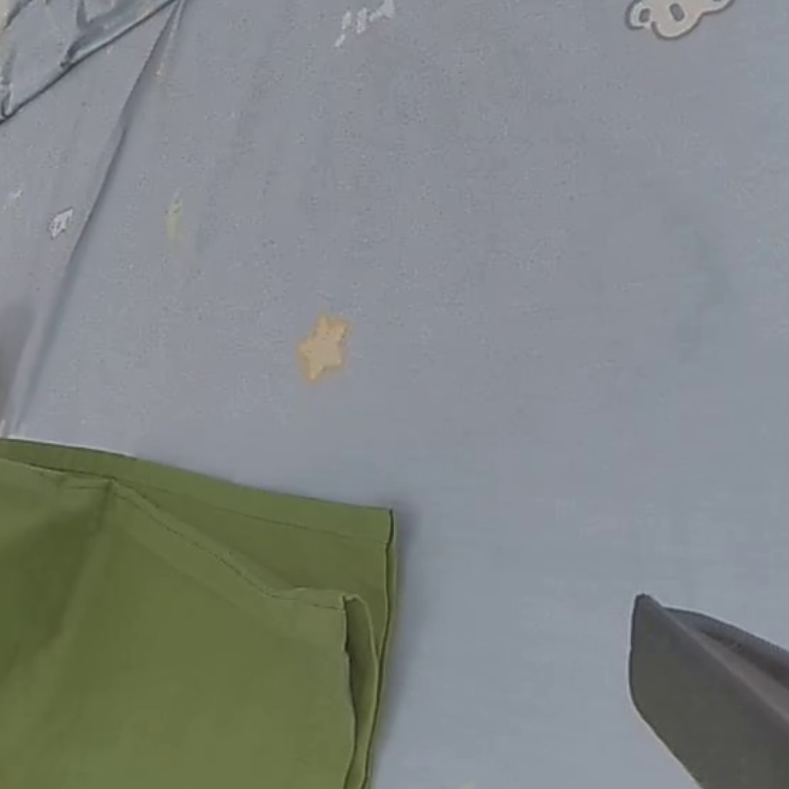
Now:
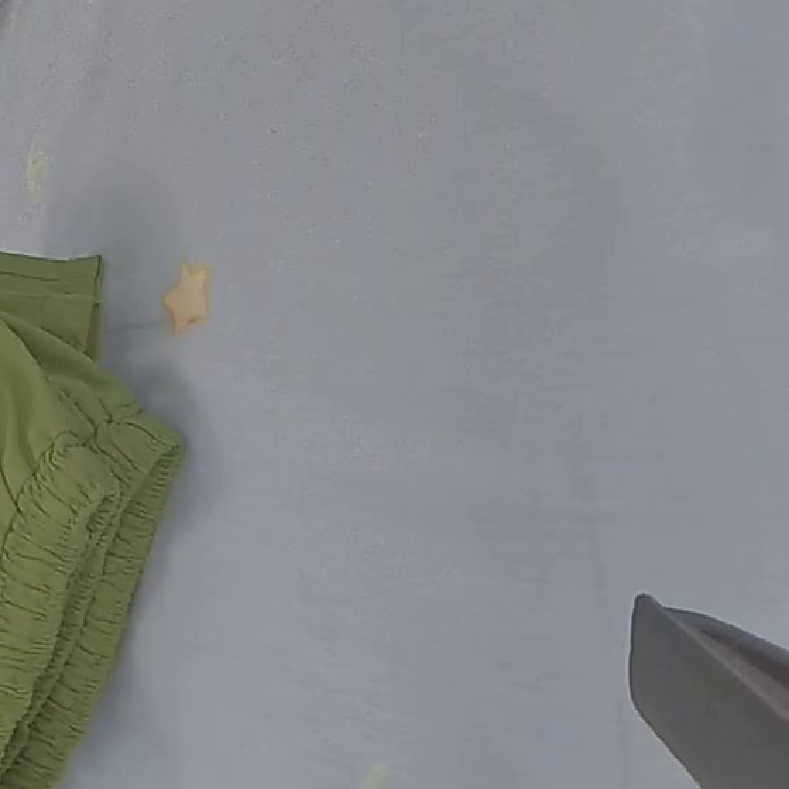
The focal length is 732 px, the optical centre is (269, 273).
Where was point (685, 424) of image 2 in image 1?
[777, 483]
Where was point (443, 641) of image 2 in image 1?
[542, 669]
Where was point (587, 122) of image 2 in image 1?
[706, 211]
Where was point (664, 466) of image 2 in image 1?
[756, 520]
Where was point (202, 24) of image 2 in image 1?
[350, 97]
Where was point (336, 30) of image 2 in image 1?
[478, 113]
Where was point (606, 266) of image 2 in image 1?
[715, 340]
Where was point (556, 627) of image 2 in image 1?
hidden
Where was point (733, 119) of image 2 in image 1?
out of view
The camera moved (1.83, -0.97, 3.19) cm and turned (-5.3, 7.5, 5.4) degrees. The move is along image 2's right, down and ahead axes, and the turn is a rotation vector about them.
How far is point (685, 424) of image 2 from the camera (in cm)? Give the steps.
In image 1: (777, 483)
Lens distortion: too large to triangulate
Estimated depth ≈ 18.2 cm
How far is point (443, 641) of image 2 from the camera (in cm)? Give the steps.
In image 1: (542, 669)
Lens distortion: too large to triangulate
Estimated depth ≈ 20.7 cm
